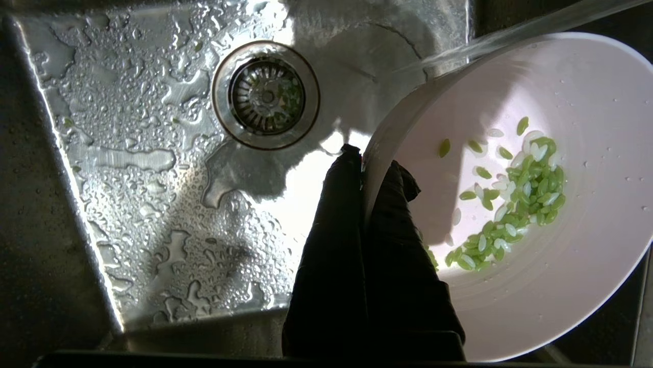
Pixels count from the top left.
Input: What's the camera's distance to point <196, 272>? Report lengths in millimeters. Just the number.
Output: 438
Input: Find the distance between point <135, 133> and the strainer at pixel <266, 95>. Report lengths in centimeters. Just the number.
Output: 15.3
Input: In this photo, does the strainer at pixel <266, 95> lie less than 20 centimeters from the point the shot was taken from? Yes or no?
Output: no
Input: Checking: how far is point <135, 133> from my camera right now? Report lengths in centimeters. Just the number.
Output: 37.5
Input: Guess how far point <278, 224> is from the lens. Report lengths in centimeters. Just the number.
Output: 42.9
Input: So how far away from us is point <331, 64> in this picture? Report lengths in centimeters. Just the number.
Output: 37.7
